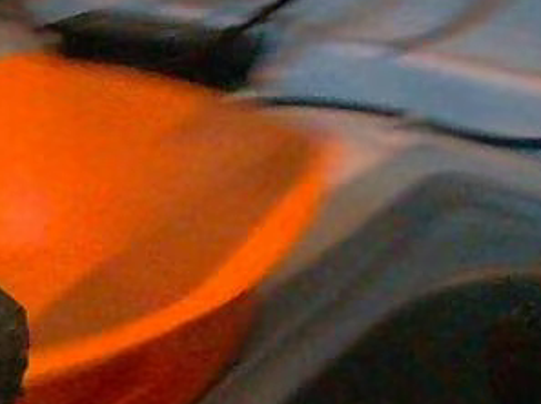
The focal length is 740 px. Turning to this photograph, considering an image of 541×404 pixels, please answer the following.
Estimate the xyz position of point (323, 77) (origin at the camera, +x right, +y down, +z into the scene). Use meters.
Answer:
(0.031, -0.075, 0.449)

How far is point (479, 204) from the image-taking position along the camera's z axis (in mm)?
336

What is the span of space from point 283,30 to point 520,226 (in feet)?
0.661

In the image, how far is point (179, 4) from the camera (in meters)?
0.494

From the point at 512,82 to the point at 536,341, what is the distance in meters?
0.333

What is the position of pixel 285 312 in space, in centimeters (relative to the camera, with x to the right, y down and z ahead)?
(0.5, 3.8, 24.8)

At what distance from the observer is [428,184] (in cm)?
35.4

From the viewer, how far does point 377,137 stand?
0.406 meters

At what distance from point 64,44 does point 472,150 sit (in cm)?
27.0

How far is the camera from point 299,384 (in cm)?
21.8

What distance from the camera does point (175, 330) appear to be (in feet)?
0.439

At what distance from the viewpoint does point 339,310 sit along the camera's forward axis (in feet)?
0.837

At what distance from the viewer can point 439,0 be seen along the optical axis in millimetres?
410

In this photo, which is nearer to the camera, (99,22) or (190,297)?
(190,297)

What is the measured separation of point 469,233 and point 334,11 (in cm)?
18.1

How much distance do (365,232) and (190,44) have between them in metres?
0.198

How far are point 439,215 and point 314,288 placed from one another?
8.9 cm

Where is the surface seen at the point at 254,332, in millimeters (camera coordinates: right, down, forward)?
(-6, 42, 234)

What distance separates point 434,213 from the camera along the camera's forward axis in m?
0.329
